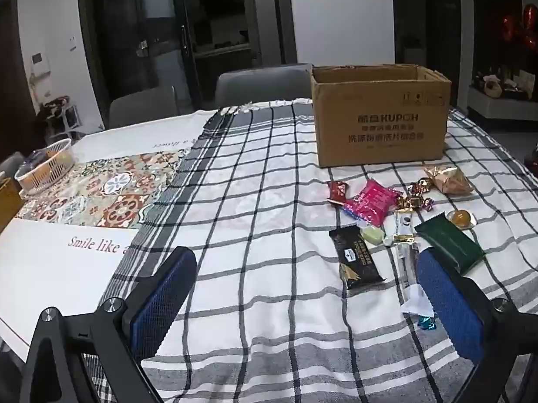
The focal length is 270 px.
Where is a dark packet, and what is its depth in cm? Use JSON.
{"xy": [357, 267], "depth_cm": 27.2}
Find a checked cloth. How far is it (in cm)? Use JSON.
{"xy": [270, 351], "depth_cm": 20.2}
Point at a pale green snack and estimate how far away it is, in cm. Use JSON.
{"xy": [371, 233], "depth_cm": 31.1}
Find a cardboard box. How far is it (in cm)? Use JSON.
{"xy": [374, 113], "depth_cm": 40.6}
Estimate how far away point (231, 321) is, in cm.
23.3
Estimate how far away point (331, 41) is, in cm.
141.9
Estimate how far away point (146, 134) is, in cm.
75.2
